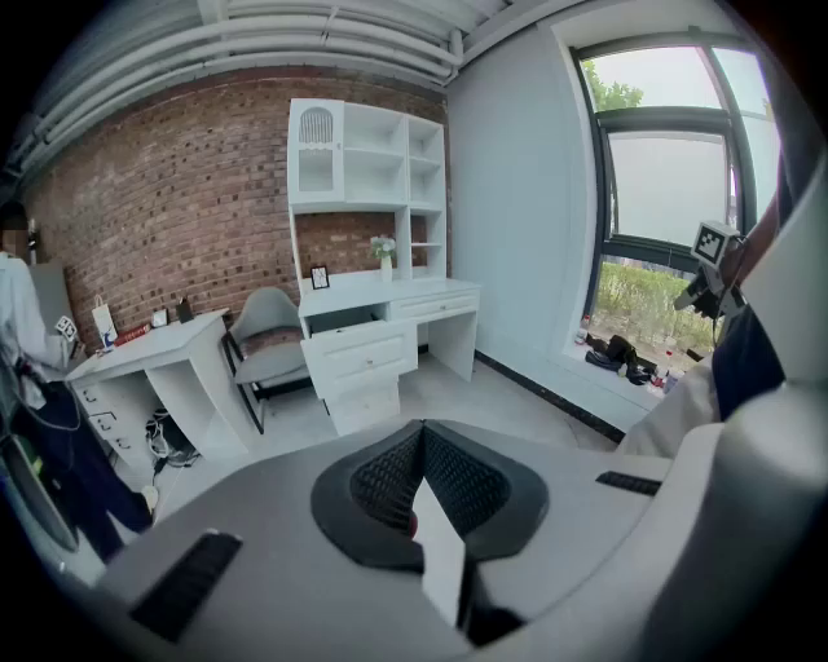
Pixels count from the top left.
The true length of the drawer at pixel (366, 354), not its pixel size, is 36 cm.
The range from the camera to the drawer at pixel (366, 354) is 62 cm.
